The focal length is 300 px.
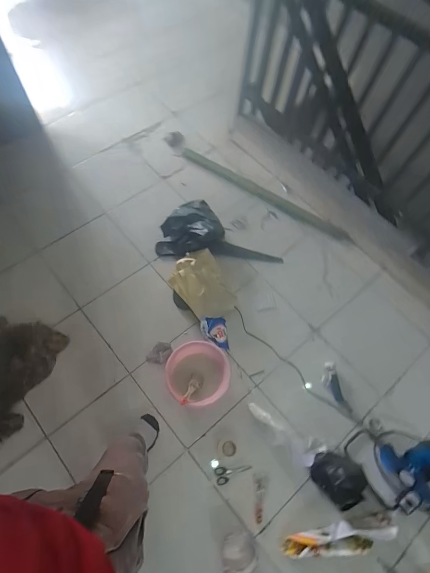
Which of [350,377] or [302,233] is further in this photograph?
[302,233]

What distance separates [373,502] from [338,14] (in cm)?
182.4

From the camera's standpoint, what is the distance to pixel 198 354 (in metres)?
1.31

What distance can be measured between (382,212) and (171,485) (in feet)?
5.28

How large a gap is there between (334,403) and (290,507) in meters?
0.46

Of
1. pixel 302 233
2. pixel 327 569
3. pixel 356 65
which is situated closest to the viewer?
pixel 327 569

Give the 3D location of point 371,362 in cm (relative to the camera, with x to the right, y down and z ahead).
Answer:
(80.4, 40.2, 153.7)

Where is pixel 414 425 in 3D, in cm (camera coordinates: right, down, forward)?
(92.1, 65.4, 136.2)

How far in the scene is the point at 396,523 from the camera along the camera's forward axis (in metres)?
1.08

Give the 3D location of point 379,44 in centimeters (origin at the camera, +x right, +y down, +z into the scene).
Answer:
(58.3, -84.9, 116.7)

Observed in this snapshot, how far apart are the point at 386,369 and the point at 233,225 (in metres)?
1.10

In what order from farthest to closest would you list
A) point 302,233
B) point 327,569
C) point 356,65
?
point 302,233, point 356,65, point 327,569

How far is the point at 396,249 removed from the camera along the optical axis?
149.8cm

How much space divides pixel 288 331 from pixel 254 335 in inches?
7.92

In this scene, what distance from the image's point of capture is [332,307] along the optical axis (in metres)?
1.55

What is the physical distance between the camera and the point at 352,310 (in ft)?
5.04

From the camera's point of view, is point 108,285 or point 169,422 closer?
point 169,422

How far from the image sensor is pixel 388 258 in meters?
1.53

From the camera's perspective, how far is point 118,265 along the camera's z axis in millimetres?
1499

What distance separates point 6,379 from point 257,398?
109.9 centimetres

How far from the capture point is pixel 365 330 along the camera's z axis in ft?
5.05

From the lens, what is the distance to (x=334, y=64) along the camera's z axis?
4.462ft

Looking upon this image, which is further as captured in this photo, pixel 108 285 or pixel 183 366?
pixel 108 285
